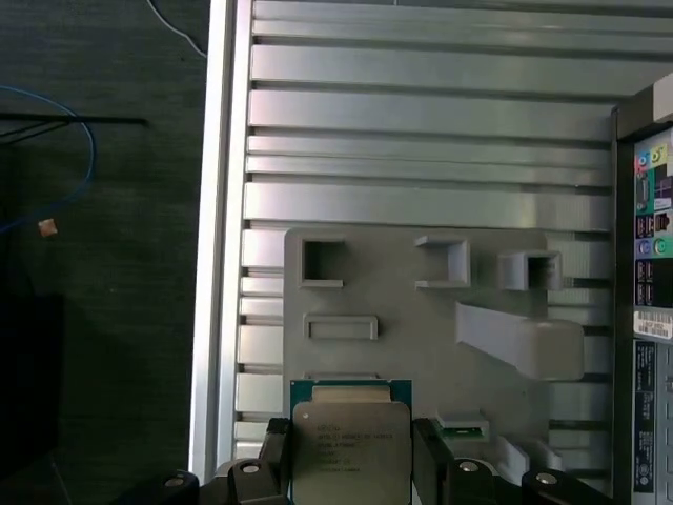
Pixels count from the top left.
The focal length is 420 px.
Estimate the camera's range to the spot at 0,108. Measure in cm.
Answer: That's 119.6 centimetres.
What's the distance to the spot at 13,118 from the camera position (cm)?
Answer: It's roughly 99.1 centimetres from the lens.
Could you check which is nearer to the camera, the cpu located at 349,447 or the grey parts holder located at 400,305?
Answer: The cpu, it seems.
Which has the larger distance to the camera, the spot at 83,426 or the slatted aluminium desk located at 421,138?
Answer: That would be the spot at 83,426.
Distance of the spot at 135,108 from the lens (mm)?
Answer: Its depth is about 1200 millimetres.
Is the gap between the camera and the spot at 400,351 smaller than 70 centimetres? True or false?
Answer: true
